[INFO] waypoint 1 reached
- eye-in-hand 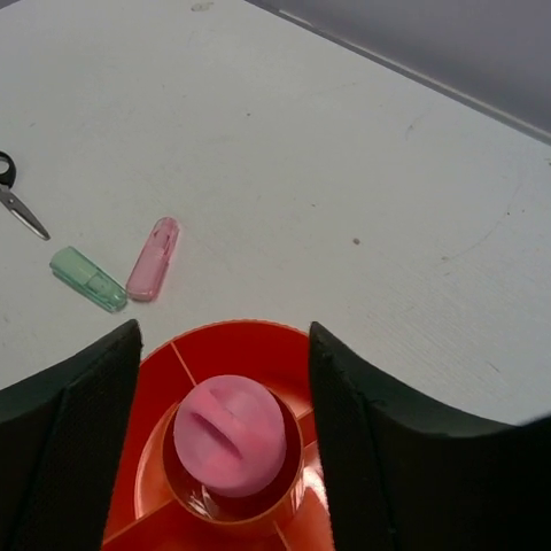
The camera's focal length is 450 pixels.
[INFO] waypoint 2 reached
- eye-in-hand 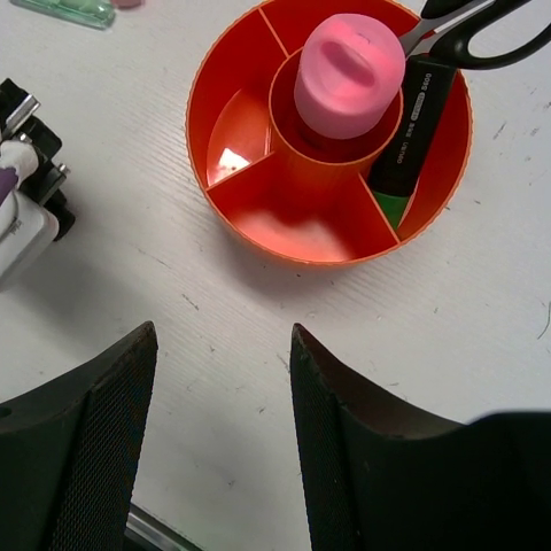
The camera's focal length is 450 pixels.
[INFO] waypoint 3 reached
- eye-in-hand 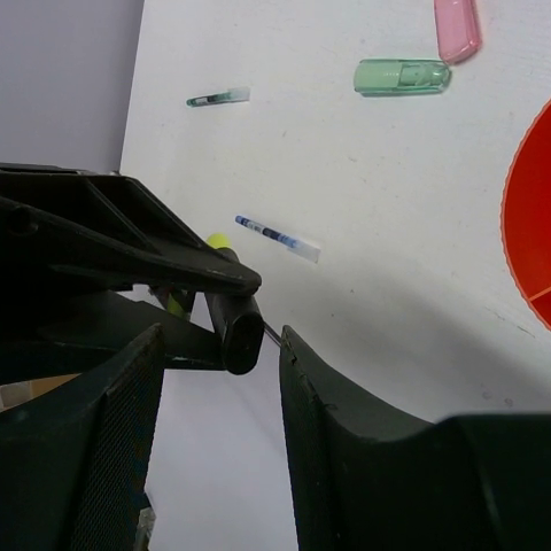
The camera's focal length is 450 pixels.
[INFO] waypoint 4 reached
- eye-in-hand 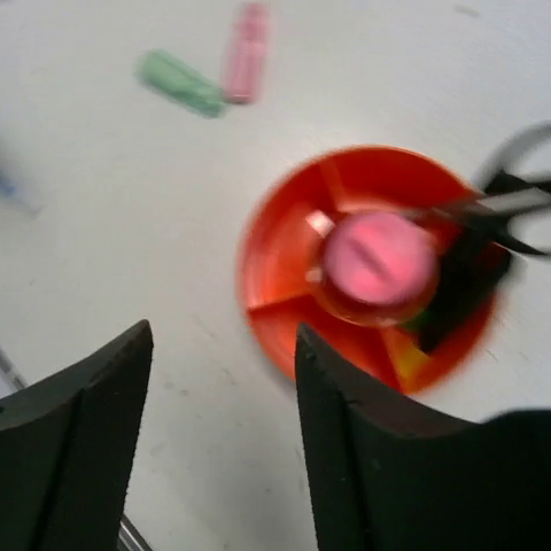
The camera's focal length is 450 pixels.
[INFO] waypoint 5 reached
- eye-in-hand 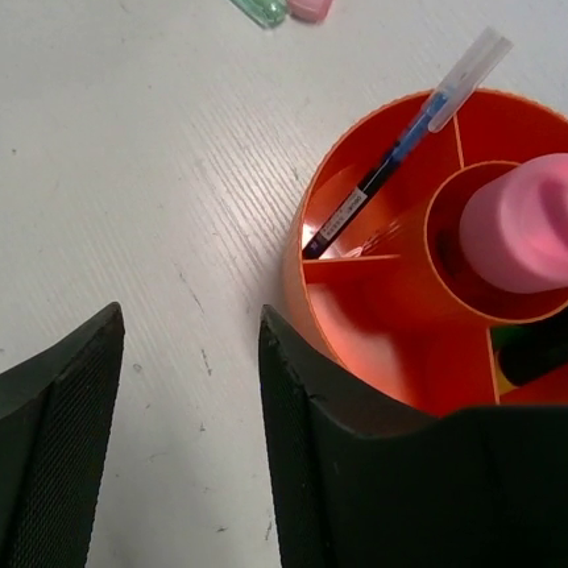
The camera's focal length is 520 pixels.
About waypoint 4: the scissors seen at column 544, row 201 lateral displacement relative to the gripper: 0.160m to the right
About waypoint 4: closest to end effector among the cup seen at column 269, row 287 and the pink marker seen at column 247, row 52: The cup
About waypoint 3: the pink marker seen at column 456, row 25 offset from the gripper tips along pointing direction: 0.261m
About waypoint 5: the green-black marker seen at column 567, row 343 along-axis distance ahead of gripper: 0.026m
